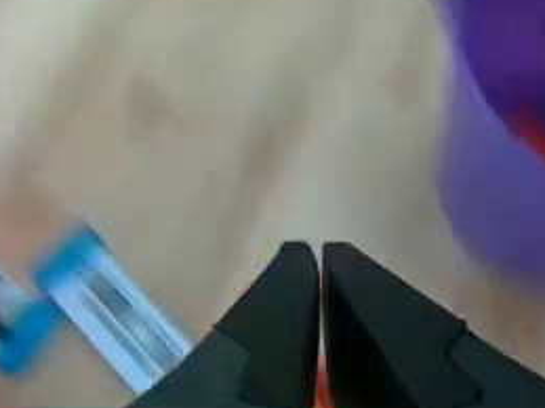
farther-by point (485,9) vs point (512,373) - 20.1 cm.
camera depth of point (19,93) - 34.8 cm.
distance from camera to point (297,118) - 34.0 cm.
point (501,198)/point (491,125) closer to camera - Point (491,125).
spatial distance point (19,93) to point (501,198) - 24.4 cm.
